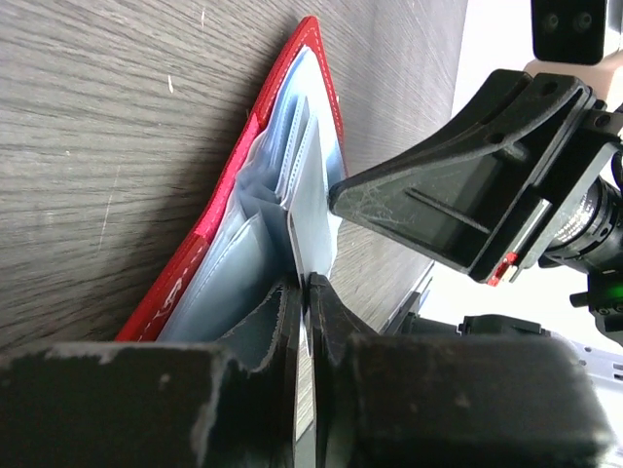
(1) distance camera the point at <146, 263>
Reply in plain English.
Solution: About 9.9 cm.
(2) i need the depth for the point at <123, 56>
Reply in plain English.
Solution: Somewhere near 8.4 cm.
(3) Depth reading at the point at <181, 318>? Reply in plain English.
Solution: Approximately 10.2 cm.
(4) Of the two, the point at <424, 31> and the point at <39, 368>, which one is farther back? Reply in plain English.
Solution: The point at <424, 31> is farther.
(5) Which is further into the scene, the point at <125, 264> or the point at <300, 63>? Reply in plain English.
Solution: The point at <300, 63> is the more distant one.
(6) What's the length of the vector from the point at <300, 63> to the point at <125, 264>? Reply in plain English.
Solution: They're about 9.4 cm apart.
